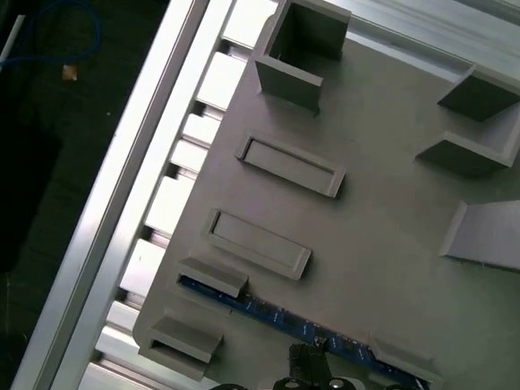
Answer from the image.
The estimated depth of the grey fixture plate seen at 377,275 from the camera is 197 mm.
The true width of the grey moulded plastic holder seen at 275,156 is 17 mm.
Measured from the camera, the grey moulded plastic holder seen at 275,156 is 190 mm away.
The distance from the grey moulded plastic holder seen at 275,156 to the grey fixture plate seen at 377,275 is 86 mm.
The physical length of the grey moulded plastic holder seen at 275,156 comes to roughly 56 mm.
